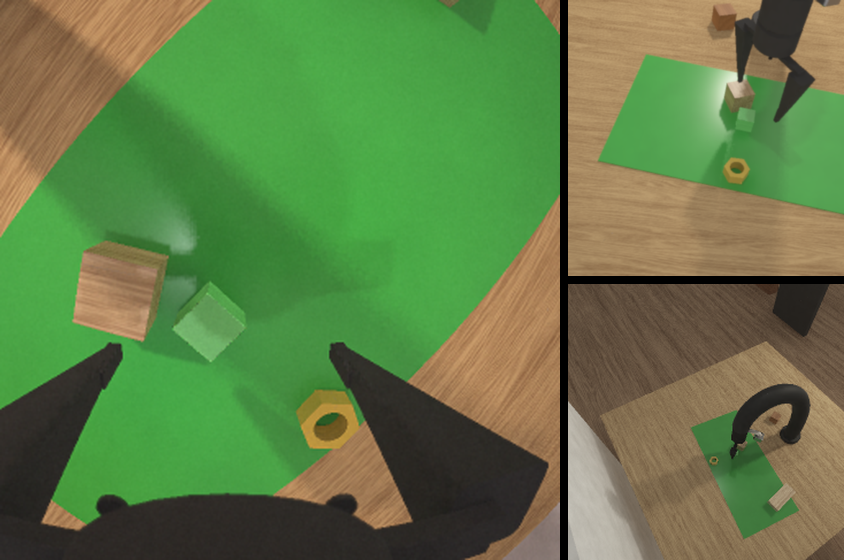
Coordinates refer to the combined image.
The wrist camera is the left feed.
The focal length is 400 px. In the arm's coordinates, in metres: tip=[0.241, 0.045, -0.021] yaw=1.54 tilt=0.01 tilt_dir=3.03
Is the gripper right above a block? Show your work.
Block: pixel (210, 321)
Where the gripper would land: (225, 321)
Gap right in the picture ≈ -0.008 m
Gap up in the picture ≈ 0.000 m
Picture right, in the arm's axes = (cos(yaw), sin(yaw)) = (cos(1.54), sin(1.54)) = (0.031, 1.000)
Picture up, in the arm's axes = (-sin(yaw), cos(yaw)) = (-1.000, 0.031)
Move = gap right × picture right + gap up × picture up = -0.008 × (0.031, 1.000) + 0.000 × (-1.000, 0.031) = (0.000, -0.008) m
Target = tip + move = (0.241, 0.045) + (0.000, -0.008) = (0.241, 0.037) m
Distance to move = √(0.000² + (-0.008)²) = 0.008 m
Lined up (within 0.02 m)? 0.008 < 0.02, so yes
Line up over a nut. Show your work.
Nut: pixel (333, 429)
Where the gripper would land: (225, 321)
Gap right in the picture ≈ 0.065 m
Gap up in the picture ≈ -0.080 m
Picture right, in the arm's axes = (cos(yaw), sin(yaw)) = (cos(1.54), sin(1.54)) = (0.031, 1.000)
Picture up, in the arm's axes = (-sin(yaw), cos(yaw)) = (-1.000, 0.031)
Move = gap right × picture right + gap up × picture up = 0.065 × (0.031, 1.000) + (-0.080) × (-1.000, 0.031) = (0.082, 0.063) m
Target = tip + move = (0.241, 0.045) + (0.082, 0.063) = (0.323, 0.108) m
Distance to move = √(0.082² + 0.063²) = 0.103 m
Lined up before moving (within 0.02 m)? 0.103 ≥ 0.02, so no
